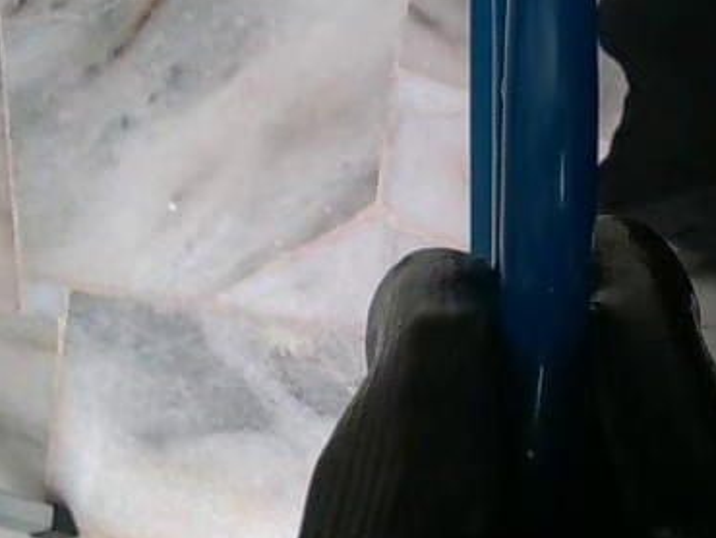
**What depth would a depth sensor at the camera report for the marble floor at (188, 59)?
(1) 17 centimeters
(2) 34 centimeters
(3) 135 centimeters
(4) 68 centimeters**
4

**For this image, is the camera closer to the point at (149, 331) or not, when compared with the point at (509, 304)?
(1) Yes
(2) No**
2

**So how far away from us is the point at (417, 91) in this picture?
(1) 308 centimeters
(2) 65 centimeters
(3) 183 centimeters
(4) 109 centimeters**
2

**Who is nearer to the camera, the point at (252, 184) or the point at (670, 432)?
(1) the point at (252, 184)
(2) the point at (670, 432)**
2

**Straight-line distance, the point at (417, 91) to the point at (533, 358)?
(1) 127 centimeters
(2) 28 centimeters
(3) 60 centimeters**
3

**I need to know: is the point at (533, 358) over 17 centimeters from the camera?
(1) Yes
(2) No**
2

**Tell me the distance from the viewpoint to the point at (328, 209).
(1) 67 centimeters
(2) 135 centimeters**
1

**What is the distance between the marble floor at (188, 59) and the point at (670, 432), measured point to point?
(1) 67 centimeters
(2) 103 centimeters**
1

